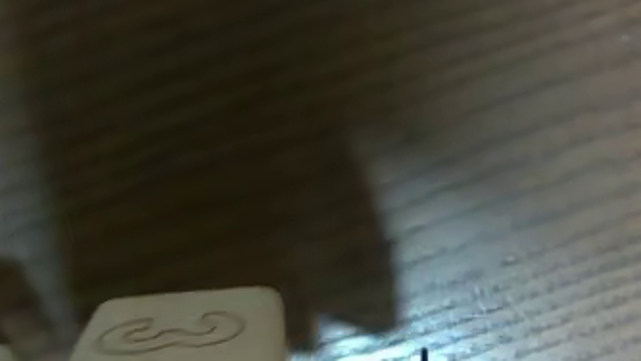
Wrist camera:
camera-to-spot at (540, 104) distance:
10.0cm
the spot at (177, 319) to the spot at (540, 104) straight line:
6.7cm
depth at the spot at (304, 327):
10.7cm
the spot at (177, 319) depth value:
9.6cm
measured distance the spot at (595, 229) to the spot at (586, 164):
1.2cm
